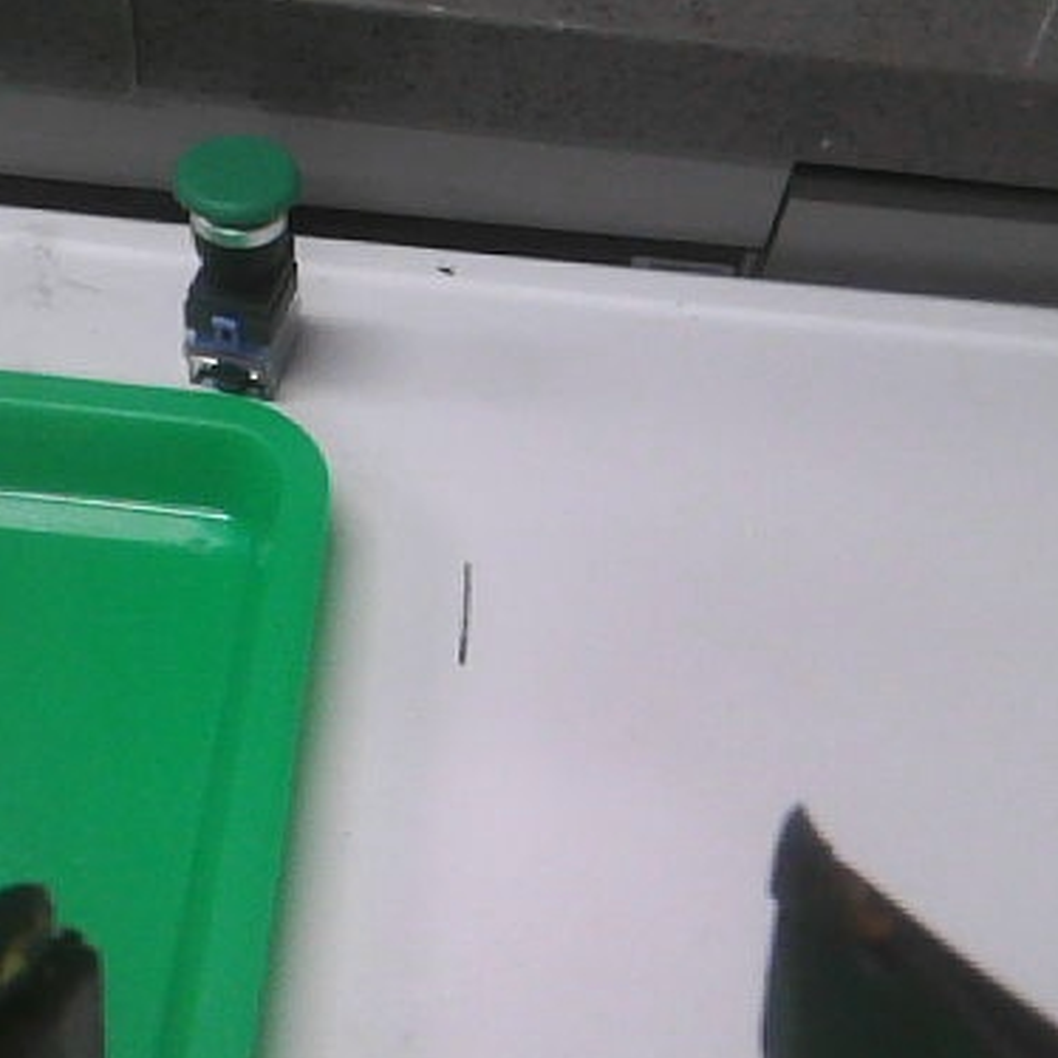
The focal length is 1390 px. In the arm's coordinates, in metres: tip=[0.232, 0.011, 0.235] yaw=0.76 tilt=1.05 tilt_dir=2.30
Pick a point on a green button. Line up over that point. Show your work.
Green button: pixel (239, 182)
Where the gripper would land: below the picture
Gap right in the picture ≈ -0.043 m
Gap up in the picture ≈ 0.310 m
Picture right, in the arm's axes = (cos(yaw), sin(yaw)) = (cos(0.76), sin(0.76)) = (0.725, 0.689)
Picture up, in the arm's axes = (-sin(yaw), cos(yaw)) = (-0.689, 0.725)
Move = gap right × picture right + gap up × picture up = -0.043 × (0.725, 0.689) + 0.310 × (-0.689, 0.725) = (-0.245, 0.195) m
Goal = tip + move = (0.232, 0.011) + (-0.245, 0.195) = (-0.013, 0.206) m
Length of the move = √((-0.245)² + 0.195²) = 0.313 m
Lined up before moving (within 0.02 m)? 0.313 ≥ 0.02, so no
